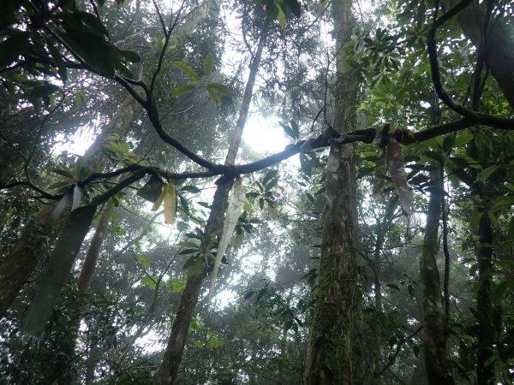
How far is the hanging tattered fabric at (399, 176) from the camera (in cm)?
85.4
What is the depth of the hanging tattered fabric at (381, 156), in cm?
95.4
